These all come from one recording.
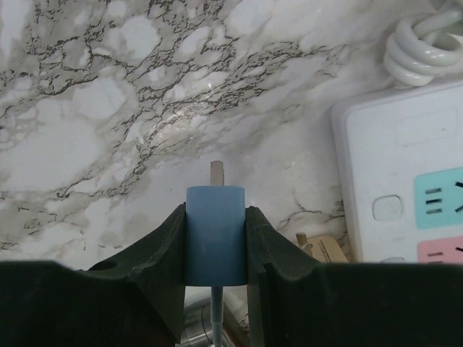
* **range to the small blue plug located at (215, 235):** 117 millimeters
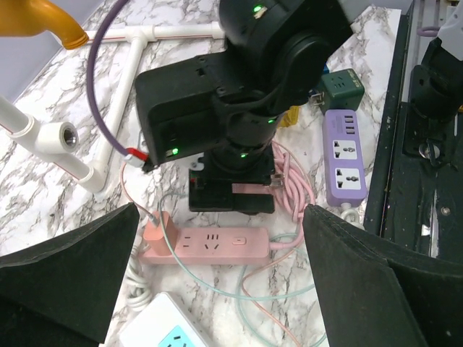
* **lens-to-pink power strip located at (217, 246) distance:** 370 millimeters
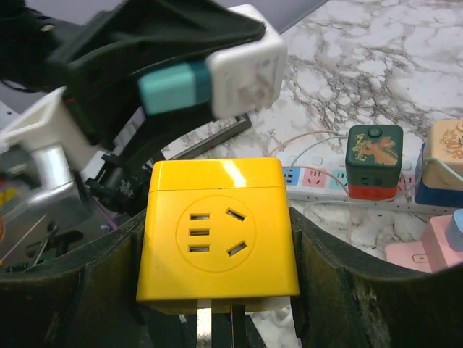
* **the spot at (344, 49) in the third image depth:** 618 millimeters
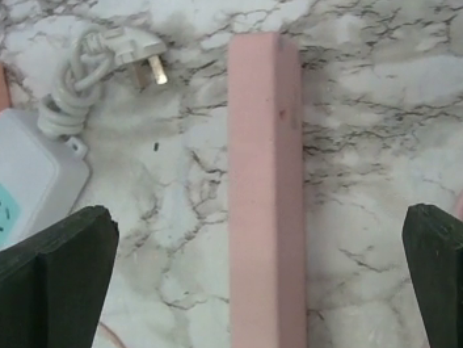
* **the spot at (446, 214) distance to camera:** 126 millimeters
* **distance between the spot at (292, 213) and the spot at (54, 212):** 178 millimeters
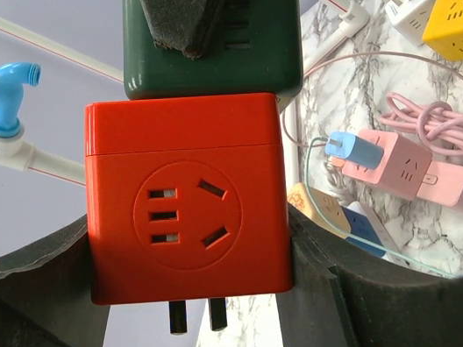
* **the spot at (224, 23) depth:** 102 millimeters
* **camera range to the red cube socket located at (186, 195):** 99 millimeters
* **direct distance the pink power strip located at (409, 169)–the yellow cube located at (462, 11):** 185 millimeters
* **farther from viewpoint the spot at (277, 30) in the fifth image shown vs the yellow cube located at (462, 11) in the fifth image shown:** The yellow cube located at (462, 11) in the fifth image shown
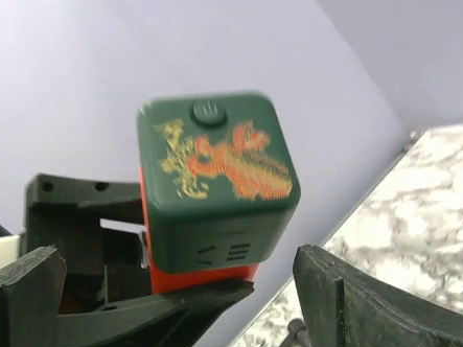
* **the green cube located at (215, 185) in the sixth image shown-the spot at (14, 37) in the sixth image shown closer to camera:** The green cube located at (215, 185) in the sixth image shown
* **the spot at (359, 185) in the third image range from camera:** 349 millimeters
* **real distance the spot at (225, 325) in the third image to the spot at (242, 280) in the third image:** 359 millimeters
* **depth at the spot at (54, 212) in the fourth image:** 364 millimeters
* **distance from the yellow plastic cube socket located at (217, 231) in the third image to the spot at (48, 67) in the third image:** 122 millimeters
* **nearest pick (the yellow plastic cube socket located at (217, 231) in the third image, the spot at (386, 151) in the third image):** The yellow plastic cube socket located at (217, 231) in the third image
